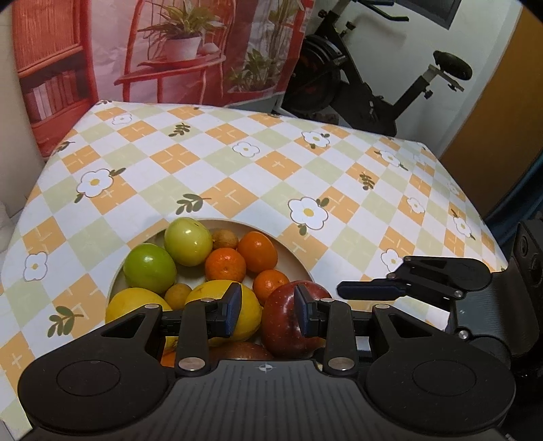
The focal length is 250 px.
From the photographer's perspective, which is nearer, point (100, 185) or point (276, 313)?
point (276, 313)

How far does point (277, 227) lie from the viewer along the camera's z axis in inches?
12.18

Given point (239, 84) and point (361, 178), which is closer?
point (361, 178)

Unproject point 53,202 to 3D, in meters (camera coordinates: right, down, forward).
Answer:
(-0.285, -0.037, 0.249)

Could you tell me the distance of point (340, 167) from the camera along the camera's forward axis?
1.390 ft

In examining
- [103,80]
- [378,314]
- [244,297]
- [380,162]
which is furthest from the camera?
[103,80]

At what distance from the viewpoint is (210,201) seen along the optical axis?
311 millimetres

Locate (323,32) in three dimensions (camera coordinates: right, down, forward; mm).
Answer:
(306, -1054, 1032)

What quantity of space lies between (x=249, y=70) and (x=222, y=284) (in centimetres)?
107.5

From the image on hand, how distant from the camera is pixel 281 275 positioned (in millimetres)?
225

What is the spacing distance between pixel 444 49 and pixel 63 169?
5.418 feet

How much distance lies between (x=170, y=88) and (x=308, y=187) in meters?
0.688

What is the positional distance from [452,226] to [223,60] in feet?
3.089

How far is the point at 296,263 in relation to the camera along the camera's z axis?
0.254 meters

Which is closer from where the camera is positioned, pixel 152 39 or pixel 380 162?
pixel 380 162

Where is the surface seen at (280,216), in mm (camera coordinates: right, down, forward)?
(18, -17, 321)

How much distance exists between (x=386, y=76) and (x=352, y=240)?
138.5 centimetres

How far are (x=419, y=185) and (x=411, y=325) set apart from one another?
1.608ft

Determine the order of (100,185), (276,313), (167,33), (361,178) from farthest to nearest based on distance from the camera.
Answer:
(167,33), (361,178), (100,185), (276,313)

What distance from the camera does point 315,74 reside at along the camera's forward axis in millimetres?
1188

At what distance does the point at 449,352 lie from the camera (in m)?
0.052

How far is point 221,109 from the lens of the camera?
18.27 inches

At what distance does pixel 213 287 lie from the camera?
0.613 feet
